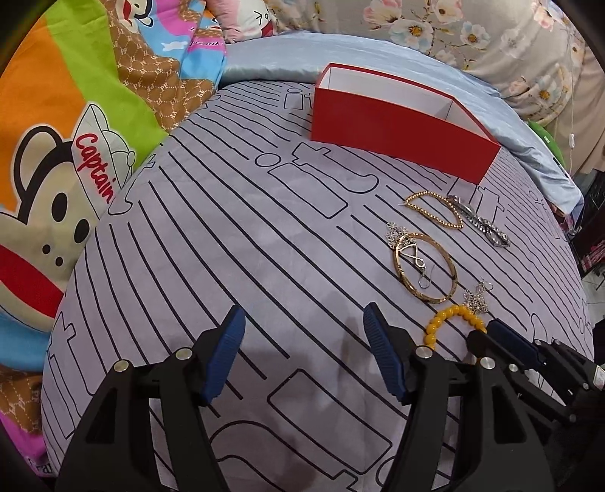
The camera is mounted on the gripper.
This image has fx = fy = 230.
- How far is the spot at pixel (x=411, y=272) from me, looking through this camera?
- 16.1 cm
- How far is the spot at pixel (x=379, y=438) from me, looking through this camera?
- 9.5 cm
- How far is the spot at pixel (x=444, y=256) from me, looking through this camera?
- 17.0 cm
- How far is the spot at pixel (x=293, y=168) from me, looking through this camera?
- 21.4 cm
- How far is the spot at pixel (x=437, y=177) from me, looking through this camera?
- 22.8 cm
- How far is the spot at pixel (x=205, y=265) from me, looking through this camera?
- 15.3 cm
